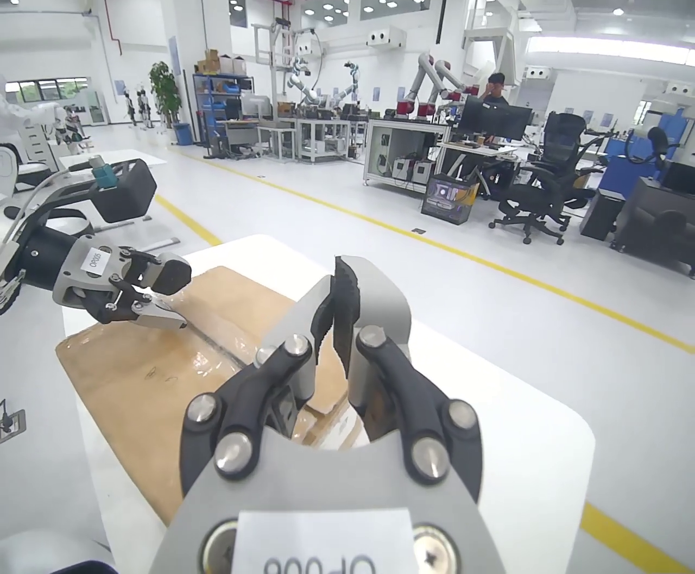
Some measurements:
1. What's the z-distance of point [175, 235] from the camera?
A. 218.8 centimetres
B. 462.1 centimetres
A
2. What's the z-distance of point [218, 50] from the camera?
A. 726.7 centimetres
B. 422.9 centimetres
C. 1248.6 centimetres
B
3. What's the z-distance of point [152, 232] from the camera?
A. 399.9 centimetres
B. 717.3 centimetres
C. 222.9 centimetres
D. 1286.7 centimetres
C
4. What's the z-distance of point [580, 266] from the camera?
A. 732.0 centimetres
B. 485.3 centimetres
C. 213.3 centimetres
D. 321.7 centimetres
C
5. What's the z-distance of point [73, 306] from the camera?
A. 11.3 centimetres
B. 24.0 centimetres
B
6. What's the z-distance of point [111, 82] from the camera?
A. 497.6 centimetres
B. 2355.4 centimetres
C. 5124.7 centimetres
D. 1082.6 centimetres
A
